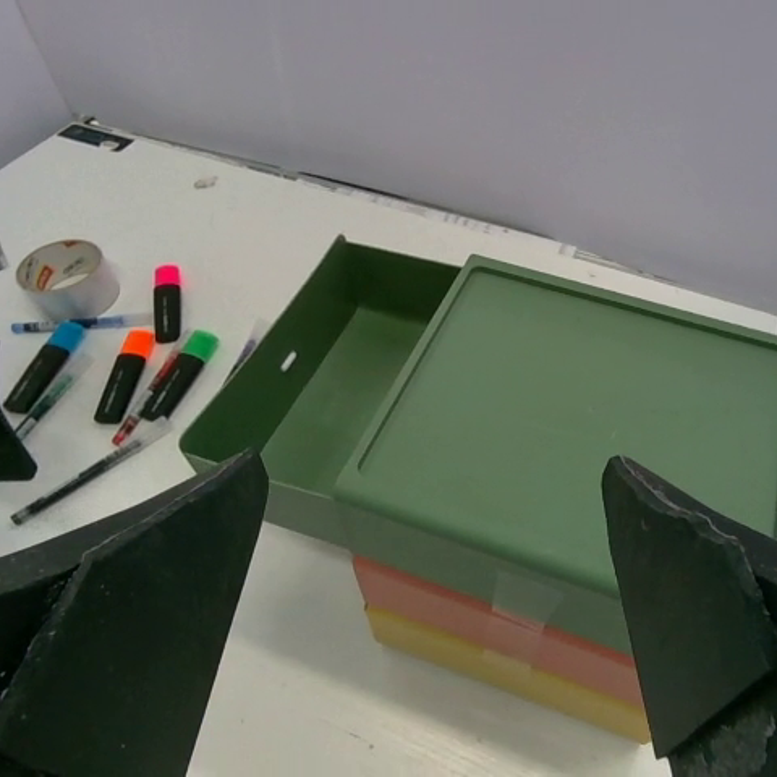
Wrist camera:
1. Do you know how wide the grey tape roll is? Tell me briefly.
Probably around 7.8 cm.
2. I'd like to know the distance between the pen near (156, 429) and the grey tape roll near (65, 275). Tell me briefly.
Somewhere around 21.8 cm.
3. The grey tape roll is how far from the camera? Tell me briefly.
65.1 cm or so.
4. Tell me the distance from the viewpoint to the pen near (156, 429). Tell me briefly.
57.5 cm or so.
